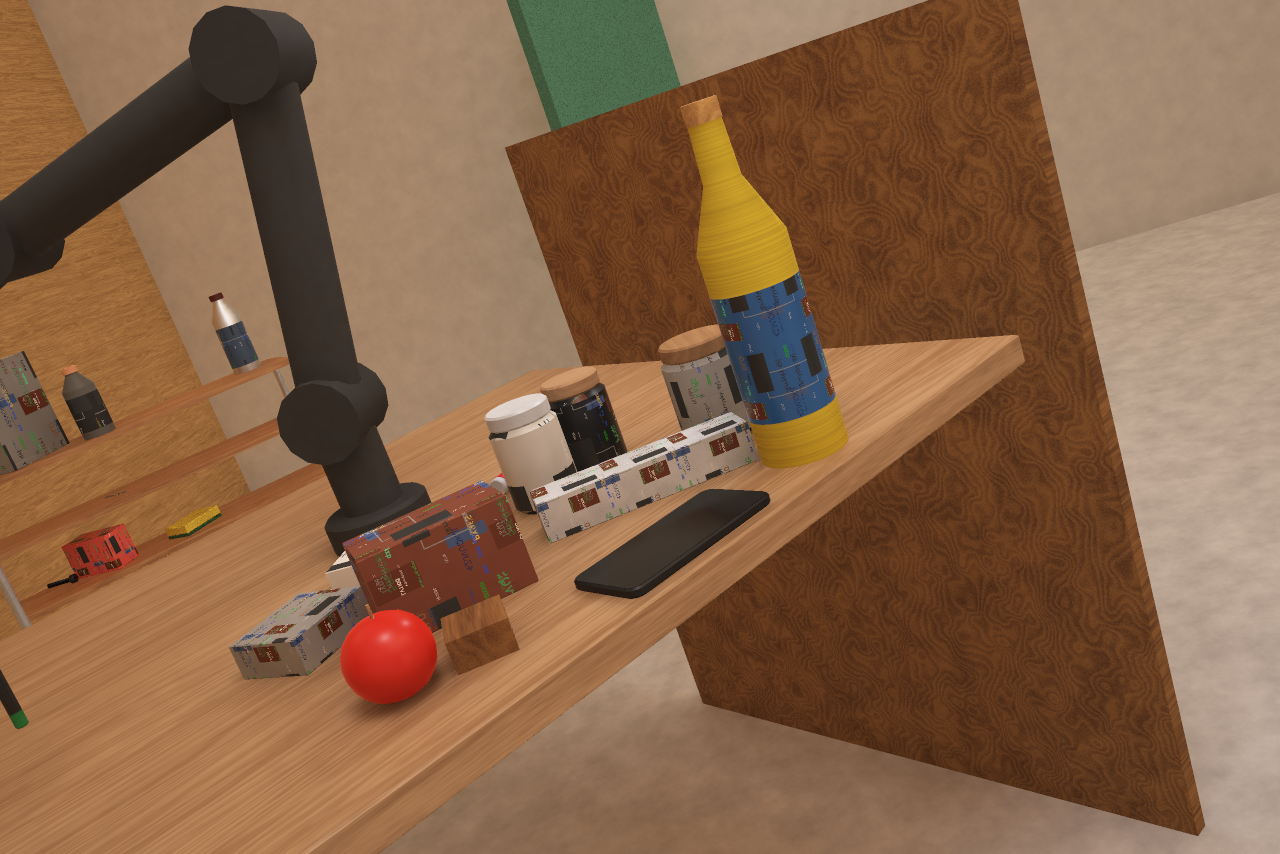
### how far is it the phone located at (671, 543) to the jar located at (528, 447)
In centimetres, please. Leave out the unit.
22.1

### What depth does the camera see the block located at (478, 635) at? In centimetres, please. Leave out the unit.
76.4

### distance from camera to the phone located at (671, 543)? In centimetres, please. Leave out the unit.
84.1

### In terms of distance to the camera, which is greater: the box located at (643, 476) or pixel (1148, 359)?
pixel (1148, 359)

